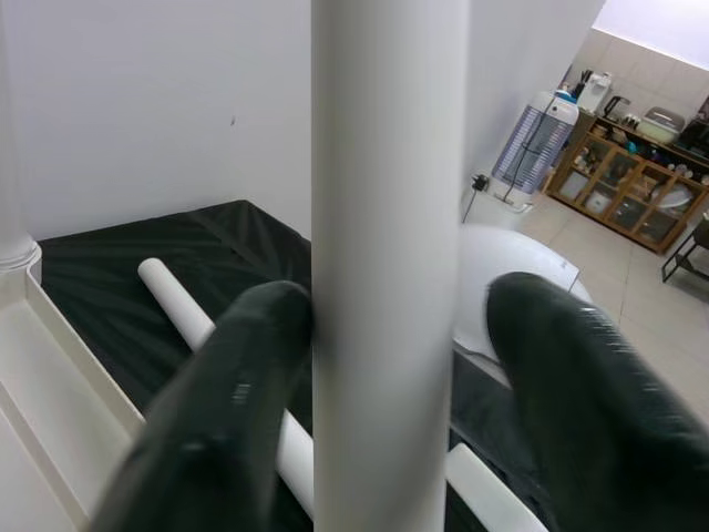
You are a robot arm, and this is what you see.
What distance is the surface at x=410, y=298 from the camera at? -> About 8.5 cm.
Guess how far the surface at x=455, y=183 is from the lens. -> About 8.7 cm.
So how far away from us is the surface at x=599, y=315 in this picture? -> About 7.5 cm.
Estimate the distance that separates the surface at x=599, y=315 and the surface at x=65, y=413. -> About 37.6 cm.
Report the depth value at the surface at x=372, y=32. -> About 7.6 cm.
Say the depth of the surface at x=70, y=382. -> About 35.0 cm.
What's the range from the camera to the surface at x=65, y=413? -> About 32.8 cm.
